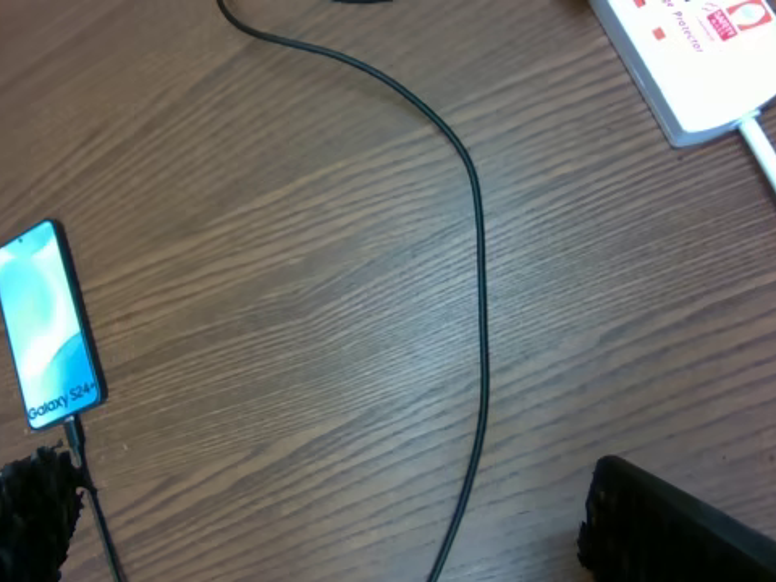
If a scanner bar swept this photo starting at its right side, which would it pass over later, the phone or the charger?
the phone
Suppose the charger were placed in the phone's spot. Would it appear larger in the camera image than it does now?
no
Suppose the image is mirrored so that its top and bottom trade places. Is the phone then on the left or right side?
left
If you stood opposite the camera facing the lens, which side is the charger on, left or right?
left
Applying a synthetic depth-of-field filter focused right near the lens, which would lose more detail, the charger or the phone?
the phone
